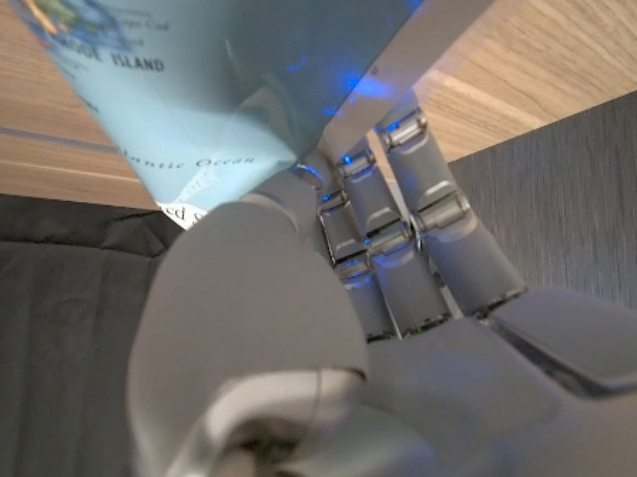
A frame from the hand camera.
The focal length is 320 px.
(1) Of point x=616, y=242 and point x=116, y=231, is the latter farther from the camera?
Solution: no
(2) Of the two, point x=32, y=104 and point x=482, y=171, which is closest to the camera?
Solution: Comparing how far point x=32, y=104 and point x=482, y=171 are from the camera, the nearer is point x=32, y=104.
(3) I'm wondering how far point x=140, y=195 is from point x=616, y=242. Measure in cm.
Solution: Taking depth into account, point x=616, y=242 and point x=140, y=195 are 154.1 cm apart.
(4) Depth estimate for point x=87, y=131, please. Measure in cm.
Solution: The distance from the camera to point x=87, y=131 is 28.8 cm.
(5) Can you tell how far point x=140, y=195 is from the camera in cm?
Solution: Point x=140, y=195 appears at a camera distance of 48.8 cm.
